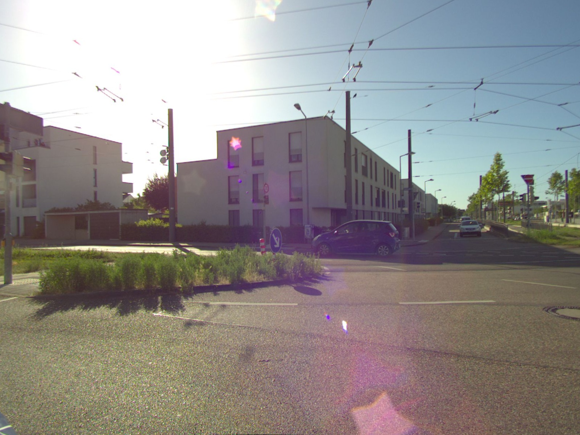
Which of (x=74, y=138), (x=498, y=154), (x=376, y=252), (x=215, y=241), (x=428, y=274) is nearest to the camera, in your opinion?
(x=428, y=274)

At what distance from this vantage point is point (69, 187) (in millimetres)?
41585

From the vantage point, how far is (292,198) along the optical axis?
92.0 feet

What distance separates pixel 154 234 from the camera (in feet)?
91.0

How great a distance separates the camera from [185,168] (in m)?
31.4

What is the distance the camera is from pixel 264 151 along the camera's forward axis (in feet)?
94.2

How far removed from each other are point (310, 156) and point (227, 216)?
8.41 m

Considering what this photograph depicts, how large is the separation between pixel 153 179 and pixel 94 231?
9.81 metres

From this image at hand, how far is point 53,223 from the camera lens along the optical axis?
113 ft

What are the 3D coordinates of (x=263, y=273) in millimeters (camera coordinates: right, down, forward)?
(-624, 1256, 8394)

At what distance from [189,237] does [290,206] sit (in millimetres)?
8016

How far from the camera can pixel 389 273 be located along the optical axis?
10.7 m

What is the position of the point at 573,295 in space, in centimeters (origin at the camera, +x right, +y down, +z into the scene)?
(470, 127, 642)

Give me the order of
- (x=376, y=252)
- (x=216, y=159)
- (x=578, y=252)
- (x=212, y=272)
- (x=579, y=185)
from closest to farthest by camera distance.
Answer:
(x=212, y=272) → (x=376, y=252) → (x=578, y=252) → (x=216, y=159) → (x=579, y=185)

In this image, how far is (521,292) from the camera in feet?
22.5

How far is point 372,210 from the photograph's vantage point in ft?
135

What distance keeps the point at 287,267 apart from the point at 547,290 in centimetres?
501

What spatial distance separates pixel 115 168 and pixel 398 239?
44.9m

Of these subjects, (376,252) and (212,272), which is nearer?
(212,272)

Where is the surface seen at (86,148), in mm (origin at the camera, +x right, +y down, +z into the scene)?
(-25799, -8519, 43893)

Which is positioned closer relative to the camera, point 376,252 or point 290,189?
point 376,252

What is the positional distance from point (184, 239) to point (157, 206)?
11.6 metres

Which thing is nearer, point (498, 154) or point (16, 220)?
point (16, 220)
